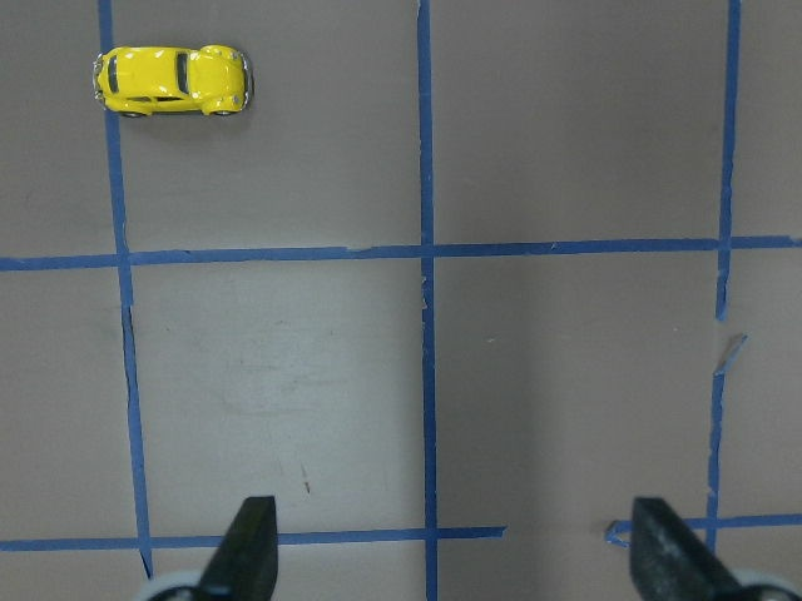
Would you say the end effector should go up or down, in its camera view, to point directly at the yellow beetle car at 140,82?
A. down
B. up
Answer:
B
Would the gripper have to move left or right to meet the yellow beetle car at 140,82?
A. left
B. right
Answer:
A
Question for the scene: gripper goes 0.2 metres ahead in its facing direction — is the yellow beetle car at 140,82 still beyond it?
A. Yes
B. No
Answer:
A
